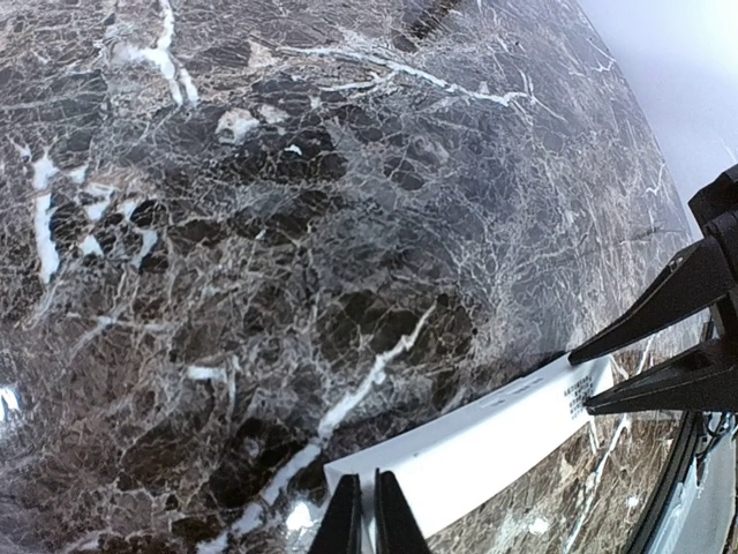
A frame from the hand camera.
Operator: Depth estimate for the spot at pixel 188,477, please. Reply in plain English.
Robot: Close to 9.4 centimetres.
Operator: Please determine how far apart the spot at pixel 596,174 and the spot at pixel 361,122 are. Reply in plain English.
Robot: Roughly 22.4 centimetres.
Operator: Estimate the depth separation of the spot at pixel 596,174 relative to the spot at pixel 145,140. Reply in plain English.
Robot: 16.3 centimetres more distance.
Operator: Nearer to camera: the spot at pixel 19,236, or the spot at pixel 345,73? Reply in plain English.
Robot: Should be the spot at pixel 19,236.
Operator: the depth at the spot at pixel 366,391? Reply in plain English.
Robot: Approximately 12.8 centimetres.
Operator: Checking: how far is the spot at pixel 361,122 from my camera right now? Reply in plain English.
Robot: I'd estimate 15.4 centimetres.
